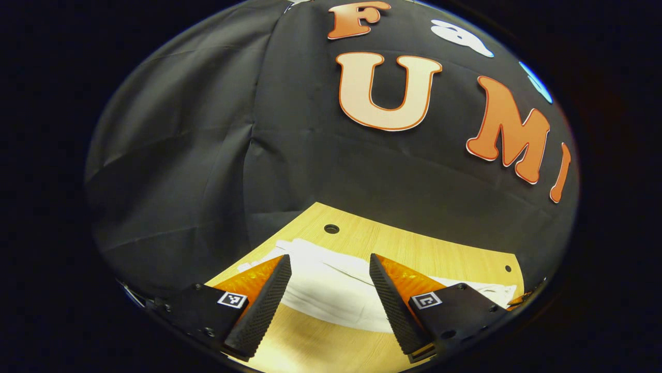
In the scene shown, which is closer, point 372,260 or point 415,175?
point 372,260

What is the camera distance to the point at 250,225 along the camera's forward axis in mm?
649

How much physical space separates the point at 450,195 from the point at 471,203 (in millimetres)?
96

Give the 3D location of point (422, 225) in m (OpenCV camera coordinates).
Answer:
(0.353, 0.155, 0.553)

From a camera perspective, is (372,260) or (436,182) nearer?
(372,260)

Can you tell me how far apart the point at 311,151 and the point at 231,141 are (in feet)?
1.028

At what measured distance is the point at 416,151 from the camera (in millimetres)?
449

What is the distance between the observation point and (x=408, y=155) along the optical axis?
1.544 ft

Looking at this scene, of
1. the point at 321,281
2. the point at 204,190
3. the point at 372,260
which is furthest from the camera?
the point at 204,190

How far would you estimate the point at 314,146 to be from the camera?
61.7 cm

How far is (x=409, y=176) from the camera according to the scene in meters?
0.502

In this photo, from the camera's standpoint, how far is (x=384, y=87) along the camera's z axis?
1.280 feet

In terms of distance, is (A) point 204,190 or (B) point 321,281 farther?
(A) point 204,190

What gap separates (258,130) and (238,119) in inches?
3.89

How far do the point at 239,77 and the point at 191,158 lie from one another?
36.7cm

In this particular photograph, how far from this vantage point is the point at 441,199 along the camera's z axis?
473 mm

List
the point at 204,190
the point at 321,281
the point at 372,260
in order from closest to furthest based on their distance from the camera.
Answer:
1. the point at 372,260
2. the point at 321,281
3. the point at 204,190

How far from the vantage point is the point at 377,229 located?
599 mm

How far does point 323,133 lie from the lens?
0.582 meters

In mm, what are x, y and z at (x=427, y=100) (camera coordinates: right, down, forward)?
(269, -284, 339)

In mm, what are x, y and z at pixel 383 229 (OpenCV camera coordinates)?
(204, 173, 603)

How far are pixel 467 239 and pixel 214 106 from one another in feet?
3.545

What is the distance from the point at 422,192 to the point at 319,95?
53.6 centimetres
